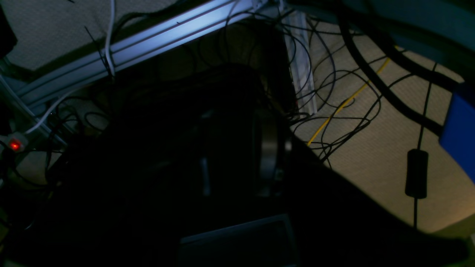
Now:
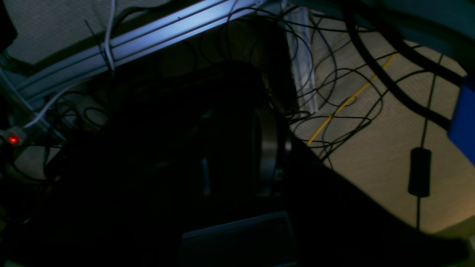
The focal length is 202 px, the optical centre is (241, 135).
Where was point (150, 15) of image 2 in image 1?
[149, 21]
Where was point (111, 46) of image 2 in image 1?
[111, 52]
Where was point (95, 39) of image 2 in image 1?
[95, 45]
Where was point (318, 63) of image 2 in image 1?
[317, 65]
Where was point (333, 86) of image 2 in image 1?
[332, 88]
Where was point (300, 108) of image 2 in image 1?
[299, 110]
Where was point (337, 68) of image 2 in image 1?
[335, 69]
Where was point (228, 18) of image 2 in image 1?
[227, 22]
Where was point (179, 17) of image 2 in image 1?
[177, 22]
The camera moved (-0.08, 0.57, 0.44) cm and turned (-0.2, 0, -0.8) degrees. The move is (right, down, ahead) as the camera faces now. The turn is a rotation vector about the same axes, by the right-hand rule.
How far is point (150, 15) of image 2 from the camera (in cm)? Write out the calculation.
Match in image 1: (149, 21)
Lens distortion: small
Corrected for the turn = (149, 21) rotated by (0.2, 0, 0.8) degrees = (150, 19)
Shift in y = 19 - 15 = 4 px, too small to triangulate
Estimated depth ≈ 49.0 cm
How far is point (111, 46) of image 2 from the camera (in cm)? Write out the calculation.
Match in image 1: (111, 52)
Lens distortion: small
Corrected for the turn = (111, 52) rotated by (0.2, 0, 0.8) degrees = (112, 49)
Shift in y = 49 - 46 = 3 px, too small to triangulate
Estimated depth ≈ 51.6 cm
